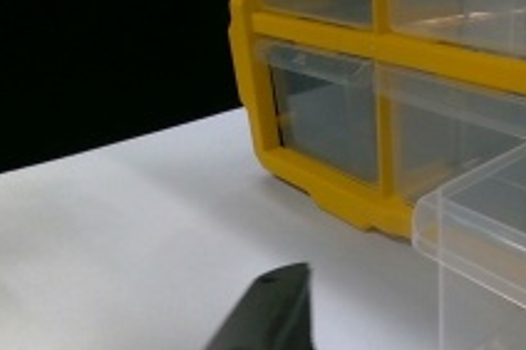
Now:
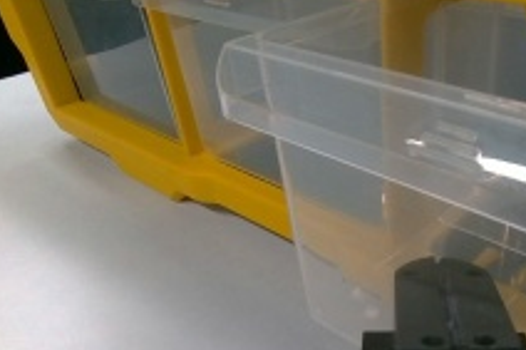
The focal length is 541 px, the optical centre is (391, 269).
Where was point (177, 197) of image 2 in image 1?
[365, 227]
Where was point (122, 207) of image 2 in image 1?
[322, 232]
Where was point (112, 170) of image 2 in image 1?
[306, 202]
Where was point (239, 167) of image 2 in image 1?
hidden
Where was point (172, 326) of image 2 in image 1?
[382, 323]
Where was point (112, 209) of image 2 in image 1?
[315, 233]
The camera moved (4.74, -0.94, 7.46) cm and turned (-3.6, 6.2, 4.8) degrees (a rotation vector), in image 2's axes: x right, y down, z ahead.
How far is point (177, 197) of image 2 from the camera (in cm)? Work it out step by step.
Match in image 1: (365, 227)
Lens distortion: small
Corrected for the turn = (365, 227) rotated by (3.6, -6.2, -4.8) degrees = (301, 197)
Disparity in x = 301 - 177 = 124 px
Pixels from centre = 301 - 391 = -90 px
Depth = (focal length * move right - pixels from centre * move ahead) / disparity = (541 * 4.74 - (-90) * 7.46) / 124 = (2564.34 - (-671.4)) / 124 = 3235.74 / 124 = 26.1 cm
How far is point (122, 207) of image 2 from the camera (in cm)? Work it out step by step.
Match in image 1: (322, 232)
Lens distortion: small
Corrected for the turn = (322, 232) rotated by (3.6, -6.2, -4.8) degrees = (256, 205)
Disparity in x = 256 - 122 = 134 px
Pixels from centre = 256 - 391 = -135 px
Depth = (focal length * move right - pixels from centre * move ahead) / disparity = (541 * 4.74 - (-135) * 7.46) / 134 = (2564.34 - (-1007.1)) / 134 = 3571.44 / 134 = 26.7 cm
